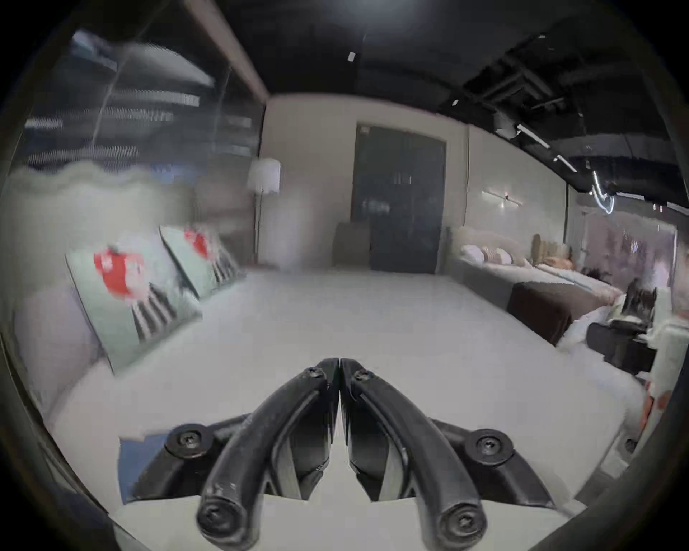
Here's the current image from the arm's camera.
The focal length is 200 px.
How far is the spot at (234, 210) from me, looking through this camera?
approximately 2.06m
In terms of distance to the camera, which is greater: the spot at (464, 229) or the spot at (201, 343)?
the spot at (464, 229)
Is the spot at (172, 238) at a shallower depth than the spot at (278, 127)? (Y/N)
Y
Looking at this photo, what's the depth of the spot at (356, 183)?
approximately 2.73m
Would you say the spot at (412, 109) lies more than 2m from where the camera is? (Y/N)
Y
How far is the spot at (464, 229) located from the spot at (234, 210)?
approximately 3.23m
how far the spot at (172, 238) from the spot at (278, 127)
approximately 2.61m
